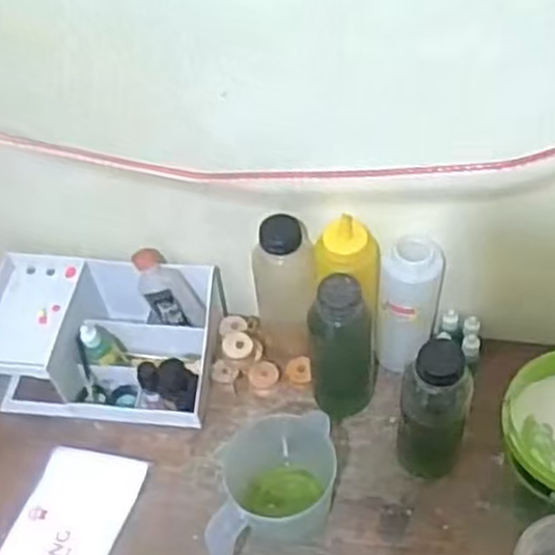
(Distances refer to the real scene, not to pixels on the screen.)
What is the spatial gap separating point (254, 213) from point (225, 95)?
14.2cm

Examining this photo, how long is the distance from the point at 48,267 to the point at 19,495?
244 millimetres

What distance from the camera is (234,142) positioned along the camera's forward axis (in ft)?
2.36

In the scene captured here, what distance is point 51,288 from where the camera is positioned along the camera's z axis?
2.852ft

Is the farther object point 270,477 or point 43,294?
point 43,294

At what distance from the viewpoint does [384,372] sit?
846mm

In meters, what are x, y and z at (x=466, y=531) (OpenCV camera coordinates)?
(0.184, 0.248, 0.746)

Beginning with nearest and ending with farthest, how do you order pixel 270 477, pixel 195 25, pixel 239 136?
pixel 195 25 < pixel 239 136 < pixel 270 477

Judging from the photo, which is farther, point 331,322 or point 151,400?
point 151,400

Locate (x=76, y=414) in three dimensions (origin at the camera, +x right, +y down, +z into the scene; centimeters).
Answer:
(-21.4, 14.7, 85.3)

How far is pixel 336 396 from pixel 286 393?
0.231ft

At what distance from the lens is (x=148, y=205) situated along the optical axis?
826 millimetres

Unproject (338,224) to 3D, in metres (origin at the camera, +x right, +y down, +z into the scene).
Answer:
(0.057, -0.049, 0.742)

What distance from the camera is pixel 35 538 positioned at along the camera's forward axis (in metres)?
0.77

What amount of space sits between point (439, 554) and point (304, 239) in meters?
0.34

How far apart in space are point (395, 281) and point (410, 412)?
12.7 cm

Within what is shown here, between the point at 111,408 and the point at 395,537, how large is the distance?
0.33 m

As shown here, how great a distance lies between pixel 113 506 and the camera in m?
0.78

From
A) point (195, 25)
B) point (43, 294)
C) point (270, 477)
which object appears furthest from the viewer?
point (43, 294)

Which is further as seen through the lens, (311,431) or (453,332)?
(453,332)

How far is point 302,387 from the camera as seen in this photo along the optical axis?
0.85 m

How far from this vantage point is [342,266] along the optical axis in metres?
0.75

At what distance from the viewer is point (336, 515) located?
0.76 metres
